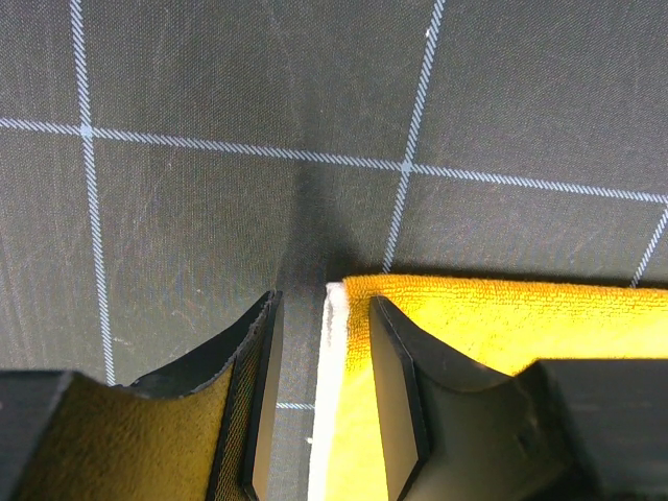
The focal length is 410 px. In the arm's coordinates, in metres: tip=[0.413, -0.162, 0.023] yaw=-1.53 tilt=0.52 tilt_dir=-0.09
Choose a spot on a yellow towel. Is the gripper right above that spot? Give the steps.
Yellow towel: at (506, 324)
Where the gripper would land: (325, 300)
Gap right in the image ≈ 0.072 m
Gap up in the image ≈ -0.013 m
Image right, in the arm's axes = (cos(yaw), sin(yaw)) = (cos(-1.53), sin(-1.53)) = (0.041, -0.999)
Image up, in the arm's axes = (-sin(yaw), cos(yaw)) = (0.999, 0.041)
Move = gap right × image right + gap up × image up = 0.072 × (0.041, -0.999) + (-0.013) × (0.999, 0.041) = (-0.010, -0.072) m
Target = tip + move = (0.413, -0.162) + (-0.010, -0.072) = (0.403, -0.234) m
Distance to move = √((-0.010)² + (-0.072)²) = 0.073 m
Lined up (within 0.02 m)? 0.073 ≥ 0.02, so no
